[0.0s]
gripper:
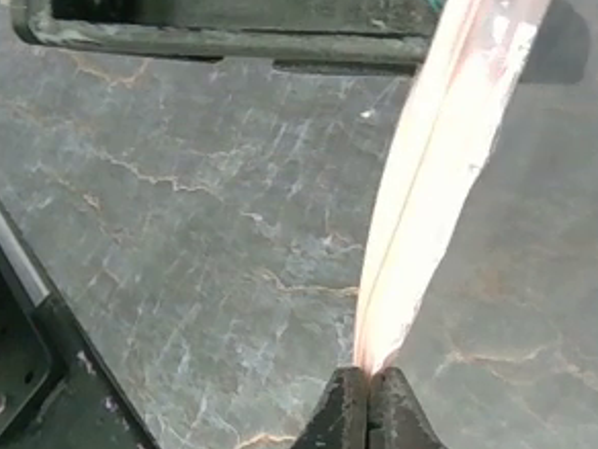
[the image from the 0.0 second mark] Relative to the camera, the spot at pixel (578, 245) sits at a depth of 29.0 cm.
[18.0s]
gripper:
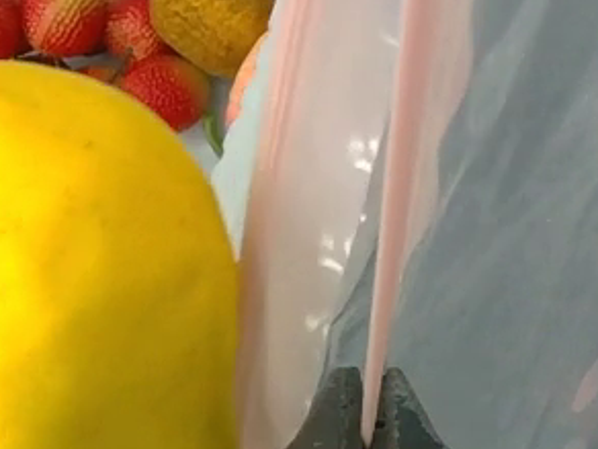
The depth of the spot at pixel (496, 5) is 35.1 cm.
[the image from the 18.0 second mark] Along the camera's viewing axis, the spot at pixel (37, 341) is 10.6 cm out.
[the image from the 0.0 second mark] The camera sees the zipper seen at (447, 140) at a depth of 14.9 cm.
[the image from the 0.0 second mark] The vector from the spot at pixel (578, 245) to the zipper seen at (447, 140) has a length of 15.8 cm.
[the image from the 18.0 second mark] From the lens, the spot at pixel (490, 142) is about 34.2 cm away.
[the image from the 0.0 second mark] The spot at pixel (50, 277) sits 46.3 cm from the camera.
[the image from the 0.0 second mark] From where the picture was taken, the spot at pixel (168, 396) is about 37.3 cm away.
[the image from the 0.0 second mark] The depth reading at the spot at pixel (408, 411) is 12.1 cm.
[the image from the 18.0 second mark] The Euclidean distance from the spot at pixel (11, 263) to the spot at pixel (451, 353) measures 24.7 cm.
